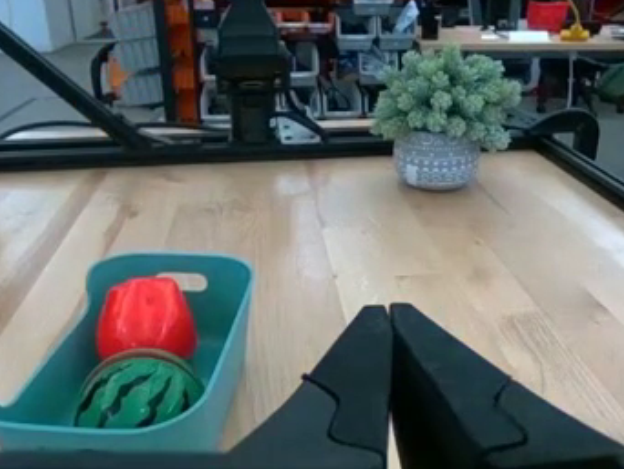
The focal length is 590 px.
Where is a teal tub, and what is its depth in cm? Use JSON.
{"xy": [188, 427], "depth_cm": 23.8}
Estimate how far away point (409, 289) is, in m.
0.446
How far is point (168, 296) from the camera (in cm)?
33.9
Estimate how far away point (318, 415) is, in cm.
6.5
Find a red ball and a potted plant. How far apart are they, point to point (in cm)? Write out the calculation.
Red ball: pixel (145, 322), depth ≈ 32.3 cm
Potted plant: pixel (447, 99), depth ≈ 56.7 cm
Difference across the image ≈ 27.7 cm
Depth difference = 56.7 − 32.3 = 24.4 cm
Distance = √(difference across the image² + depth difference²) = √(27.7² + 24.4²) = 36.9 cm
